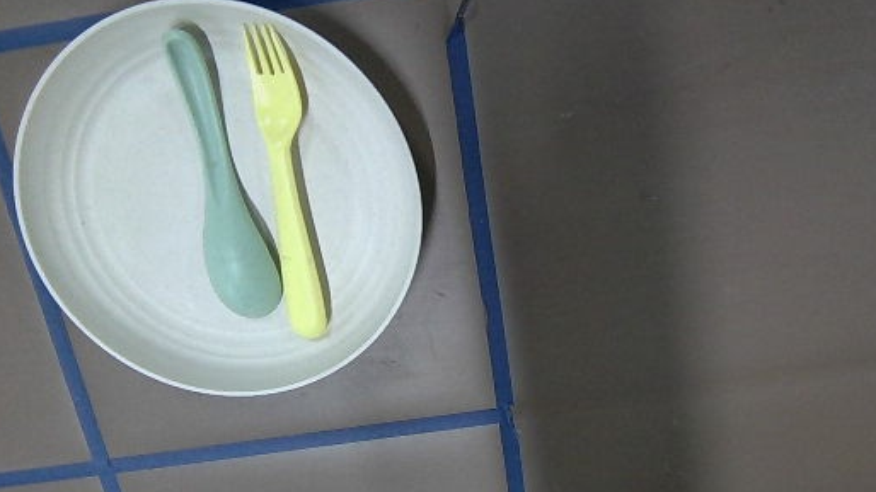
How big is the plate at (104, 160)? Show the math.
Real span ≈ 20.3 cm
Opposite edges: (66, 47), (366, 346)
Span in pixels = √((366 − 66)² + (346 − 47)²) = 424 px
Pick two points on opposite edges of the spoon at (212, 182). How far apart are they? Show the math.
Real span ≈ 14.9 cm
Opposite edges: (164, 36), (257, 316)
Span in pixels = √((257 − 164)² + (316 − 36)²) = 295 px
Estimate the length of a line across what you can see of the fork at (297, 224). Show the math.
Real span ≈ 16.2 cm
Opposite edges: (266, 24), (315, 337)
Span in pixels = √((315 − 266)² + (337 − 24)²) = 317 px
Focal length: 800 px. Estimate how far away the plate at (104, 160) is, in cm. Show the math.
Distance = focal length × real span / span in pixels = 800 × 20.3 / 424 = 38.3 cm
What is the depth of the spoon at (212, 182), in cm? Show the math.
Distance = focal length × real span / span in pixels = 800 × 14.9 / 295 = 40.4 cm
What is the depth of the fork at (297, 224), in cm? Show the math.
Distance = focal length × real span / span in pixels = 800 × 16.2 / 317 = 40.9 cm
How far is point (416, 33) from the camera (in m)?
0.40
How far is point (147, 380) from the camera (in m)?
0.46
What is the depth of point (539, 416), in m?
0.47
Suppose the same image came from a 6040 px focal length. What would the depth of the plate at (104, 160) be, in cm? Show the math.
Distance = focal length × real span / span in pixels = 6040 × 20.3 / 424 = 289.2 cm
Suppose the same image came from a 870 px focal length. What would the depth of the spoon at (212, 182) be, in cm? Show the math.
Distance = focal length × real span / span in pixels = 870 × 14.9 / 295 = 43.9 cm
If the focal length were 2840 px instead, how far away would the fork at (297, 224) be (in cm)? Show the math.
Distance = focal length × real span / span in pixels = 2840 × 16.2 / 317 = 145.1 cm
